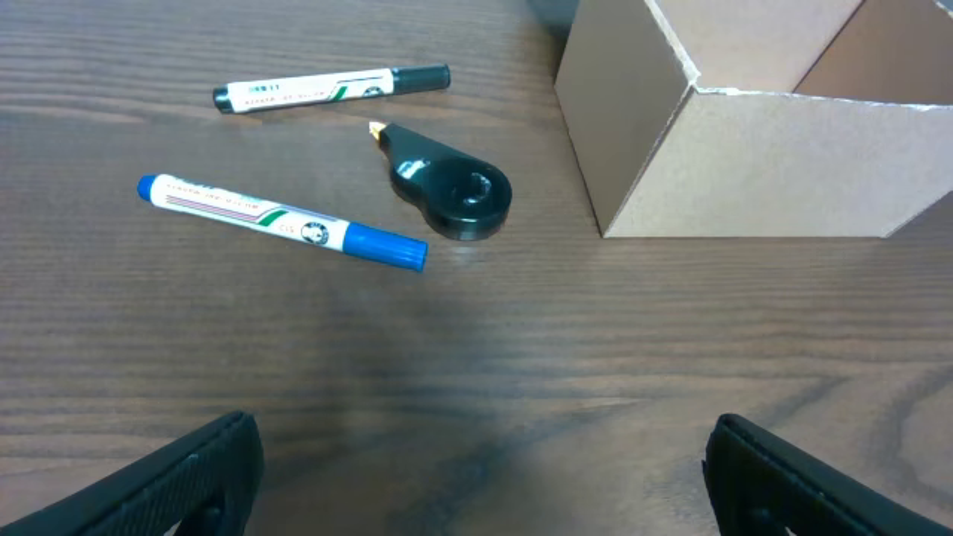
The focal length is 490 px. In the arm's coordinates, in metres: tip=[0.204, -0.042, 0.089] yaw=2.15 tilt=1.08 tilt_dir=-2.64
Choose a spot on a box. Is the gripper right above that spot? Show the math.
Box: pixel (760, 113)
Where the gripper would land: (433, 519)
Offset right in the picture ≈ 0.117 m
Offset up in the picture ≈ 0.139 m
Picture right, in the arm's axes = (cos(yaw), sin(yaw)) = (cos(2.15), sin(2.15)) = (-0.547, 0.837)
Picture up, in the arm's axes = (-sin(yaw), cos(yaw)) = (-0.837, -0.547)
Move = offset right × picture right + offset up × picture up = 0.117 × (-0.547, 0.837) + 0.139 × (-0.837, -0.547) = (-0.180, 0.022) m
New position = tip + move = (0.204, -0.042) + (-0.180, 0.022) = (0.024, -0.020) m
Distance to move = √((-0.180)² + 0.022²) = 0.181 m
Lined up (within 0.02 m)? 0.181 ≥ 0.02, so no
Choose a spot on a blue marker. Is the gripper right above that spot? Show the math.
Blue marker: pixel (265, 216)
Where the gripper would land: (433, 519)
Offset right in the picture ≈ -0.088 m
Offset up in the picture ≈ 0.122 m
Picture right, in the arm's axes = (cos(yaw), sin(yaw)) = (cos(2.15), sin(2.15)) = (-0.547, 0.837)
Picture up, in the arm's axes = (-sin(yaw), cos(yaw)) = (-0.837, -0.547)
Move = offset right × picture right + offset up × picture up = -0.088 × (-0.547, 0.837) + 0.122 × (-0.837, -0.547) = (-0.054, -0.140) m
New position = tip + move = (0.204, -0.042) + (-0.054, -0.140) = (0.150, -0.182) m
Distance to move = √((-0.054)² + (-0.140)²) = 0.150 m
Lined up (within 0.02 m)? 0.150 ≥ 0.02, so no
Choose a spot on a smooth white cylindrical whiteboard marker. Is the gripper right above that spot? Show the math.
Smooth white cylindrical whiteboard marker: pixel (243, 97)
Where the gripper would land: (433, 519)
Offset right in the picture ≈ -0.122 m
Offset up in the picture ≈ 0.205 m
Picture right, in the arm's axes = (cos(yaw), sin(yaw)) = (cos(2.15), sin(2.15)) = (-0.547, 0.837)
Picture up, in the arm's axes = (-sin(yaw), cos(yaw)) = (-0.837, -0.547)
Move = offset right × picture right + offset up × picture up = -0.122 × (-0.547, 0.837) + 0.205 × (-0.837, -0.547) = (-0.105, -0.214) m
New position = tip + move = (0.204, -0.042) + (-0.105, -0.214) = (0.099, -0.256) m
Distance to move = √((-0.105)² + (-0.214)²) = 0.238 m
Lined up (within 0.02 m)? 0.238 ≥ 0.02, so no
